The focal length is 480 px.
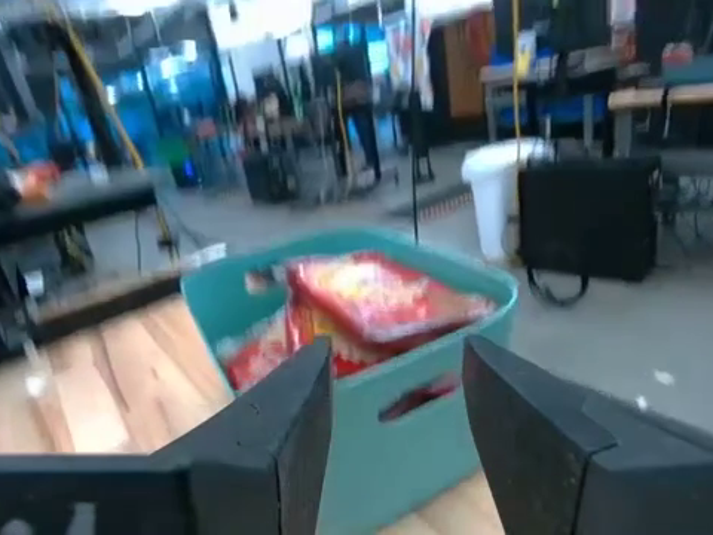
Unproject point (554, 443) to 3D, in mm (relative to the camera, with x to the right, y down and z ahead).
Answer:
(28, 25, 68)

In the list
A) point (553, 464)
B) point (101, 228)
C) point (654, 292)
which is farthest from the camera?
point (654, 292)

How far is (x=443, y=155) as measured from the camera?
17.699 feet

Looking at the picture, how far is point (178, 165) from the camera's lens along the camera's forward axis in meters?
4.93

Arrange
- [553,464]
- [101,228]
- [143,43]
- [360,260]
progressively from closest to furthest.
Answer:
[553,464] < [360,260] < [101,228] < [143,43]

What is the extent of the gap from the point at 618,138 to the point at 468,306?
8.202 ft

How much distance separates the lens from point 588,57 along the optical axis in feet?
7.69

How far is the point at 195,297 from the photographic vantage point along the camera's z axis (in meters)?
0.43

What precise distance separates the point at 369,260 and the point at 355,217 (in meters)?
3.51

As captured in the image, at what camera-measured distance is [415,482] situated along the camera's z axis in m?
0.29

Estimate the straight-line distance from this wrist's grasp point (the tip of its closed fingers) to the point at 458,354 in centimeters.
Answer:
16.6

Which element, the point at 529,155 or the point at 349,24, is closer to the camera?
the point at 529,155

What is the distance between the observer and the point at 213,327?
442mm

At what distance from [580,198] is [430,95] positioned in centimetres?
333.8

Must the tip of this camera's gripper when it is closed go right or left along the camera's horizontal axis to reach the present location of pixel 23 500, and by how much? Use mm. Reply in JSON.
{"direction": "left", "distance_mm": 36}

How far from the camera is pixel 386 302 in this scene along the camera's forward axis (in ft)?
1.07

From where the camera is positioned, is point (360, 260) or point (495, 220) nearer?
point (360, 260)

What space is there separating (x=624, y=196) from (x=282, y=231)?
248.2 cm

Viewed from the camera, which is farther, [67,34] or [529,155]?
[529,155]

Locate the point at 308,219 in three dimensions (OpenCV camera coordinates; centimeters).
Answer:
(-40.6, -40.7, 407.6)

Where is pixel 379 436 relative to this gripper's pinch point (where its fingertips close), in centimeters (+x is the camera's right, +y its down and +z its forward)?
(0.1, 7.2, 14.9)

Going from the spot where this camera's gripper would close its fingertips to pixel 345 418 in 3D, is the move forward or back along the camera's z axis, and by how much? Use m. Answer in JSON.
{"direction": "forward", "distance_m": 0.134}

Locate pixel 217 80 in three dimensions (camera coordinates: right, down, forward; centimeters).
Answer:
(-137.9, -185.4, 478.4)

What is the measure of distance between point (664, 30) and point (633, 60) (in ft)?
0.58

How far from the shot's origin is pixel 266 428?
0.07m

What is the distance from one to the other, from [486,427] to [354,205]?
4.22 m

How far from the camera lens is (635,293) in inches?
82.54
